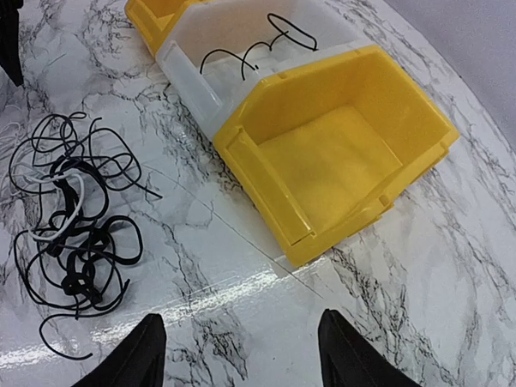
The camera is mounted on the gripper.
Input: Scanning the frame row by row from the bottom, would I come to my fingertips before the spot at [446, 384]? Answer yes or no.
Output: No.
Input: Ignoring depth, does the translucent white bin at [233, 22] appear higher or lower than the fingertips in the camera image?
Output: The translucent white bin at [233, 22] is higher in the camera image.
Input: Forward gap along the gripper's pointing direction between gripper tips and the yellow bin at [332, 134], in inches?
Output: It's 8.4 in.
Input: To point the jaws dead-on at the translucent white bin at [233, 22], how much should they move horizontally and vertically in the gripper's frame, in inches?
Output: You'd move 0.3 in to the left and 4.4 in up.
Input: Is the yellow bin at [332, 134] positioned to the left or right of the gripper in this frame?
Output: It's right for the yellow bin at [332, 134].
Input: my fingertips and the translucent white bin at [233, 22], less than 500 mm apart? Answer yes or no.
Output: Yes
